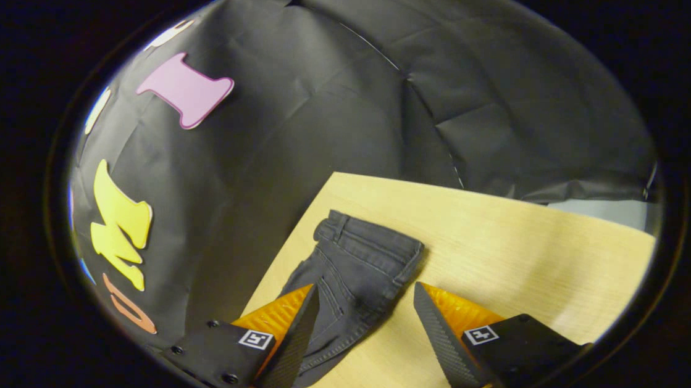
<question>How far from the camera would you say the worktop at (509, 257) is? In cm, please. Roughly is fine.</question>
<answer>11 cm</answer>
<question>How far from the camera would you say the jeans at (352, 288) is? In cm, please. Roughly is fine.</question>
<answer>19 cm</answer>
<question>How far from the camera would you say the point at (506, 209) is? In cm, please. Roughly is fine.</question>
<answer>13 cm</answer>
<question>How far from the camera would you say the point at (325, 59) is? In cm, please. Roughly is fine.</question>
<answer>43 cm</answer>
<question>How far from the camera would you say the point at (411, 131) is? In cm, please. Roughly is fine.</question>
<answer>57 cm</answer>
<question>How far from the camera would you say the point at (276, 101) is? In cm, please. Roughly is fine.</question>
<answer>44 cm</answer>
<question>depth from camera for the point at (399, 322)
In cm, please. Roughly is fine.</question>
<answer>13 cm</answer>
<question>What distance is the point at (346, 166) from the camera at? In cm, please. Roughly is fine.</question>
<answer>56 cm</answer>
